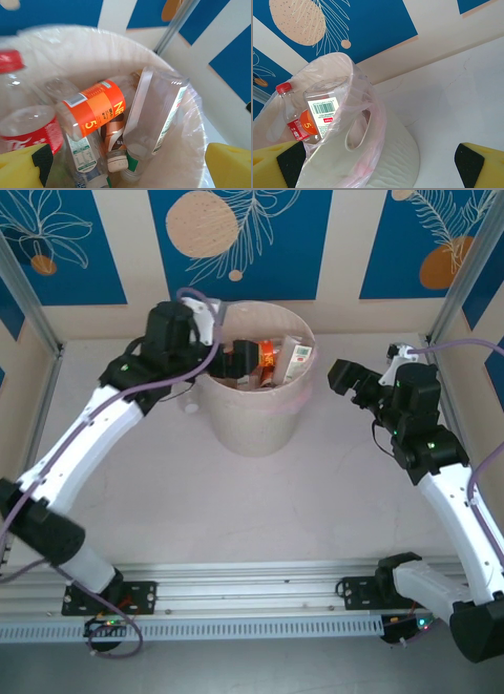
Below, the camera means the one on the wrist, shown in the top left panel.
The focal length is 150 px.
Taken left-right from the claw, the plastic bottles near (113, 133) is located 0.9 in left.
Lining my fingers up with the red-labelled bottle near (33, 131) takes a sideways move of 4.1 in left.
The straight-line distance between the gripper tips and the orange-labelled bottle near (96, 108) is 4.7 in.
Along the gripper's pointing direction, the plastic bottles near (113, 133) lies ahead of the fingertips by 5.3 in.
